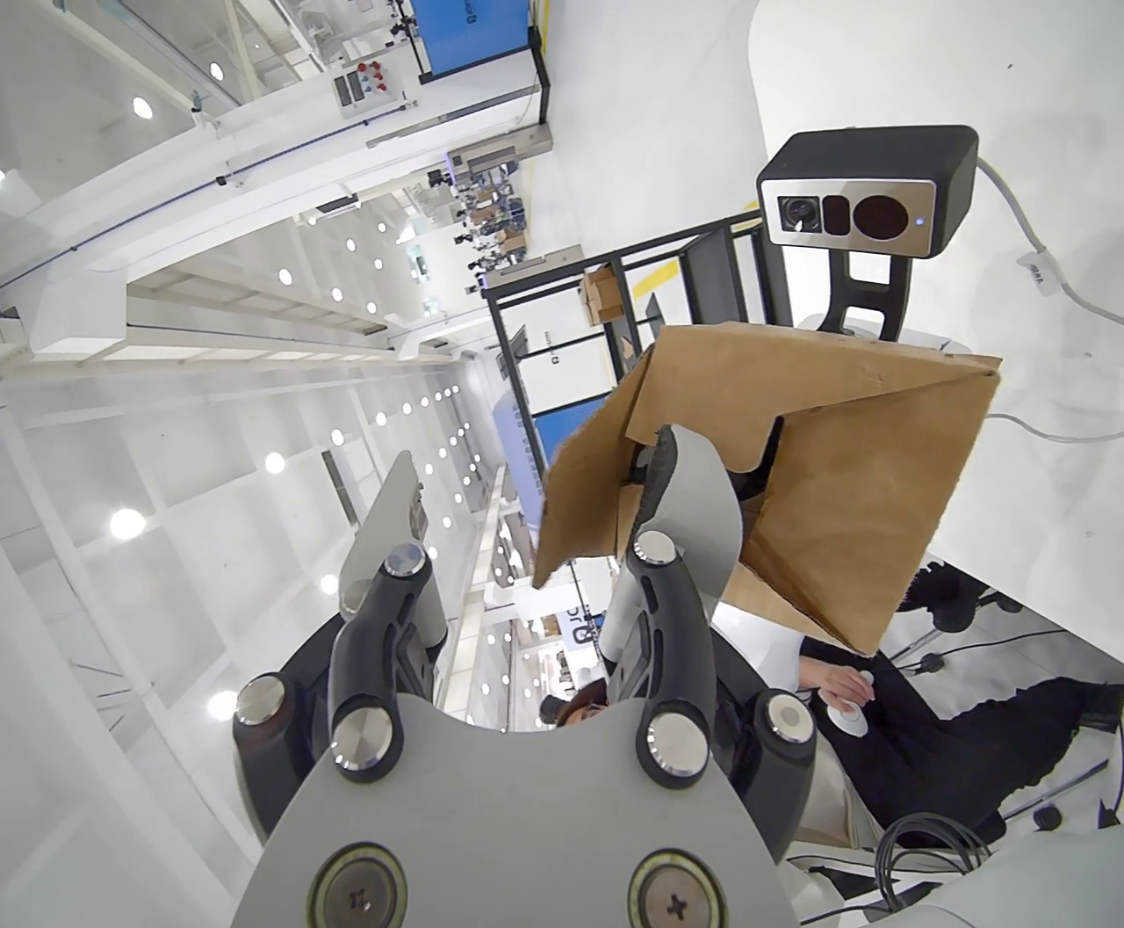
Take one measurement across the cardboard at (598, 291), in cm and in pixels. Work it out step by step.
Physical span ≈ 16.5 cm
Edge pixels: (592, 272), (609, 321)
Span in pixels = sqrt((609 - 592)^2 + (321 - 272)^2) = 52 px
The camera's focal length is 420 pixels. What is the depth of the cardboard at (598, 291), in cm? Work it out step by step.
Distance from the camera = focal length * physical span / span in pixels = 420 * 16.5 / 52 = 133.3 cm
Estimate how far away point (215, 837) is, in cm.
218.8
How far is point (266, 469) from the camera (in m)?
3.849
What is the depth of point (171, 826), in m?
1.919
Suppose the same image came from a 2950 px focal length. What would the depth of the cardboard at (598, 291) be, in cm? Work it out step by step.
Distance from the camera = focal length * physical span / span in pixels = 2950 * 16.5 / 52 = 936.1 cm
